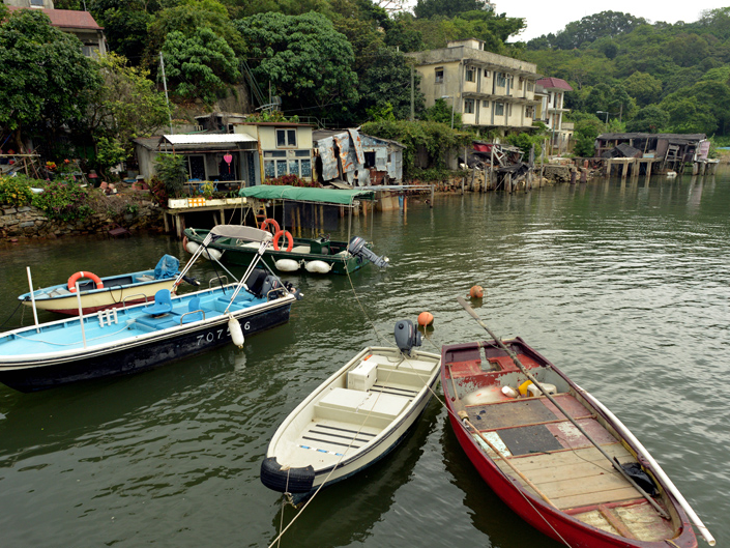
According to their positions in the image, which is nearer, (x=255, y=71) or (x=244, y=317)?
(x=244, y=317)

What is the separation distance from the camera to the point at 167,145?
31.3m

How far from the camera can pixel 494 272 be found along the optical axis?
901 inches

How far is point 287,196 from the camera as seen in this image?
26671mm

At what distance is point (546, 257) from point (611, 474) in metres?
19.3

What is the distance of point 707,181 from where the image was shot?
2569 inches

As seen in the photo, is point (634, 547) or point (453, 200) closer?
point (634, 547)

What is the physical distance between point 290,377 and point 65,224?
958 inches

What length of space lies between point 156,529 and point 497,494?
19.5 feet

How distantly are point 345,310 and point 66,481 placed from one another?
10922 mm

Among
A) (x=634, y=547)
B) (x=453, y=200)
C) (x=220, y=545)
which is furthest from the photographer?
(x=453, y=200)

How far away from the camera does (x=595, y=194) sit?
52.9m

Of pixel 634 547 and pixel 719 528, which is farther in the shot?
pixel 719 528

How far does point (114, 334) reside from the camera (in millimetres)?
13033

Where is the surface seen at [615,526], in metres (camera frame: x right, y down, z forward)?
(3.51, 3.55, 6.68)

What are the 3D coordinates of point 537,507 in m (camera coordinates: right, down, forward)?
(2.55, 3.45, 7.00)

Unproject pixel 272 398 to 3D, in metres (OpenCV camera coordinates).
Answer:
(-2.40, 3.22, 12.02)

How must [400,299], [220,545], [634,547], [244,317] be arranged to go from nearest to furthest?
[634,547] < [220,545] < [244,317] < [400,299]

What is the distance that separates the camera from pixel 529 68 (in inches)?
2547

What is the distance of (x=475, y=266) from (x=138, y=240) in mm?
20661

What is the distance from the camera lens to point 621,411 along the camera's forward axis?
11519 millimetres

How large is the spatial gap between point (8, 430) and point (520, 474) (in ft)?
36.5

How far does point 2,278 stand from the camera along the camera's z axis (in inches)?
820
